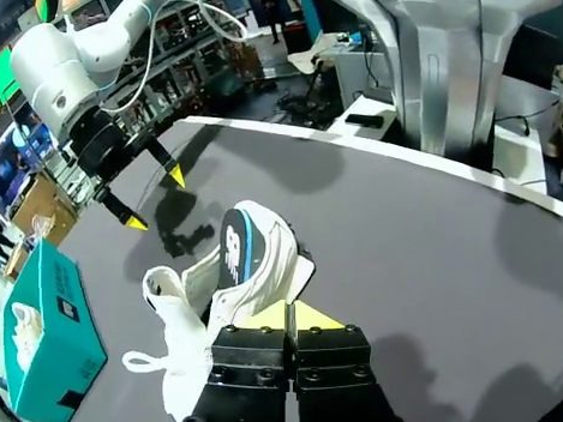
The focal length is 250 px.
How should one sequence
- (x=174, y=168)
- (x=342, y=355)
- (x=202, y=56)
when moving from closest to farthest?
(x=342, y=355)
(x=174, y=168)
(x=202, y=56)

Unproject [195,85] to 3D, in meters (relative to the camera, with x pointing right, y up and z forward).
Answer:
(-0.885, 1.246, 2.227)

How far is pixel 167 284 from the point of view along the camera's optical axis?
222 millimetres

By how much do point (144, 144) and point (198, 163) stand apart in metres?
0.308

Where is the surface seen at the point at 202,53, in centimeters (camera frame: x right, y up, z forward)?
(-83.6, 159.5, 214.2)

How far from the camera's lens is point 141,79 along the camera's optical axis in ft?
5.680

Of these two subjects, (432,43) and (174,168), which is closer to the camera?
(174,168)

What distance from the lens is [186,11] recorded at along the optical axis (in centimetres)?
172.7

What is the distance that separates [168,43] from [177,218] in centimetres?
212.5

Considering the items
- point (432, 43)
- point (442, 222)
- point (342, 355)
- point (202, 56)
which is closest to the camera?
point (342, 355)

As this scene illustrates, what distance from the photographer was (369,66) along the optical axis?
0.936m

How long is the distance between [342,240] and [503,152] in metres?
0.731

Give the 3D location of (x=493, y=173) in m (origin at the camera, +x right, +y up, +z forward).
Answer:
(0.638, 0.114, 0.564)

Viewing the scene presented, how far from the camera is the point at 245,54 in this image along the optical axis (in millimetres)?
2531

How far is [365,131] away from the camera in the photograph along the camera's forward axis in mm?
863

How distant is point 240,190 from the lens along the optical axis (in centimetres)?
49.6

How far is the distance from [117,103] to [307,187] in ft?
6.753

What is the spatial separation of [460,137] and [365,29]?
0.710 m

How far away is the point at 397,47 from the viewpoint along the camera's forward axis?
528mm

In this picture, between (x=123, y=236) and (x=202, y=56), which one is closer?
(x=123, y=236)

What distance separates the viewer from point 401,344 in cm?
23.3

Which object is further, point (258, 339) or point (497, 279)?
point (497, 279)

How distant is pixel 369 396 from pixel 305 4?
2705mm
